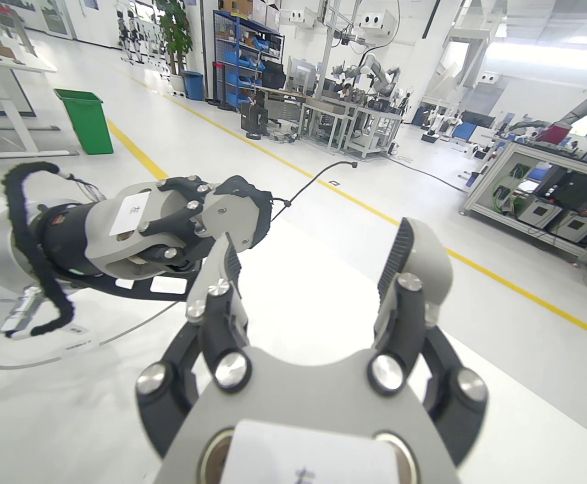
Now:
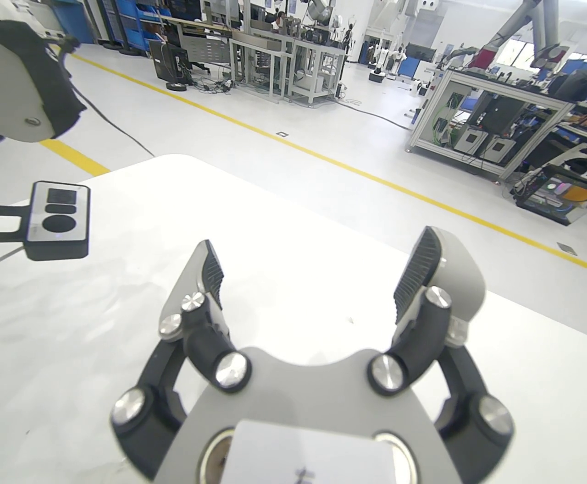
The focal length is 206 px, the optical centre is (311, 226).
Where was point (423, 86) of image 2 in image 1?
[480, 149]
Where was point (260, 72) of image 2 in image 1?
[322, 128]
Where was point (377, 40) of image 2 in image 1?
[432, 106]
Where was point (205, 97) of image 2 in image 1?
[273, 145]
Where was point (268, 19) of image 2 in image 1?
[336, 88]
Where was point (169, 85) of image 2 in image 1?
[248, 134]
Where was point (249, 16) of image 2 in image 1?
[321, 87]
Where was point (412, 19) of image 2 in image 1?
[469, 90]
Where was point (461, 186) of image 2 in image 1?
[528, 262]
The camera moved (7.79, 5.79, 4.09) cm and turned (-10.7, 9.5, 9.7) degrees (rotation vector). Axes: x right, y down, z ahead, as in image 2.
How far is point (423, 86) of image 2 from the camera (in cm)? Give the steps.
Match in image 1: (480, 149)
Lens distortion: small
Corrected for the turn = (480, 149) rotated by (10.7, -9.5, -9.7) degrees = (425, 88)
Disparity in x = 425 - 423 = 2 px, too small to triangulate
Estimated depth ≈ 542.4 cm
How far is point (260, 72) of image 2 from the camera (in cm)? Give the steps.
Match in image 1: (322, 128)
Lens distortion: small
Corrected for the turn = (322, 128) rotated by (10.7, -9.5, -9.7) degrees = (265, 77)
Disparity in x = 265 - 260 = 5 px, too small to triangulate
Estimated depth ≈ 361.5 cm
